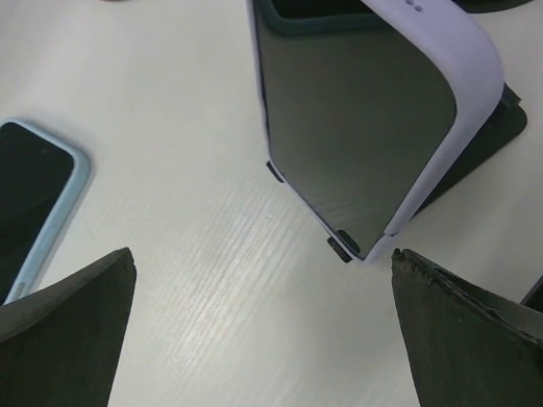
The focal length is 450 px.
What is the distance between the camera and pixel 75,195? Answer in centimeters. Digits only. 28.0
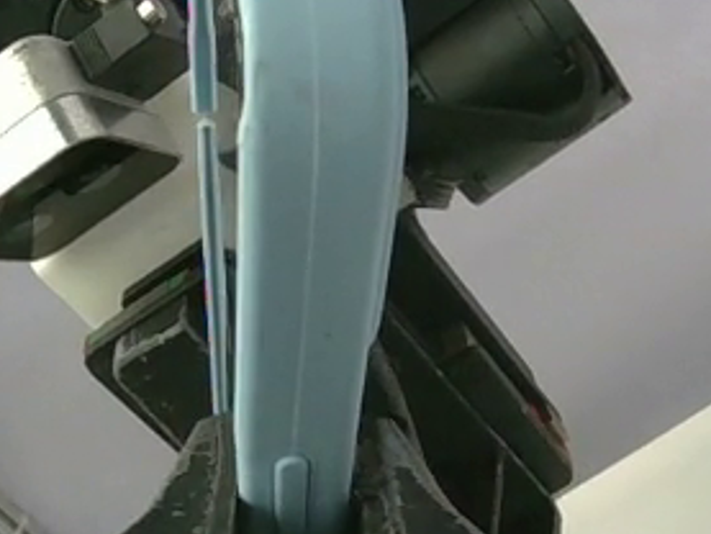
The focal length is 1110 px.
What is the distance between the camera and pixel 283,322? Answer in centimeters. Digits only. 10.0
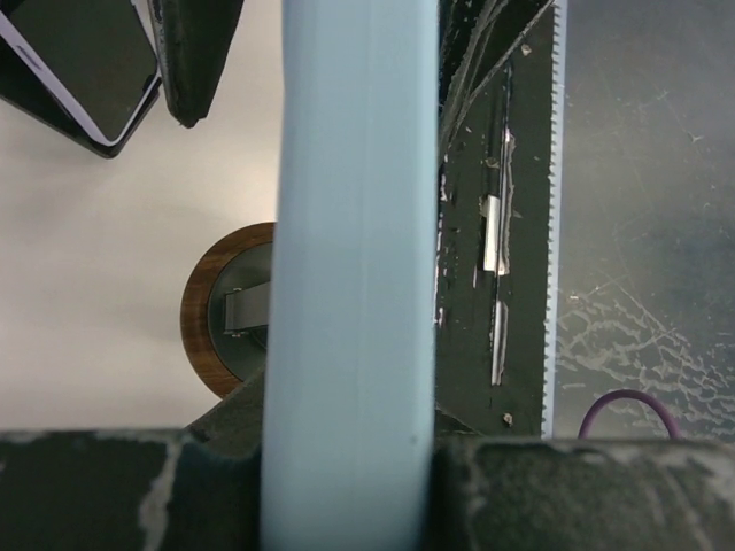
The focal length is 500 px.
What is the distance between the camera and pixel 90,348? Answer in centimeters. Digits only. 32.1
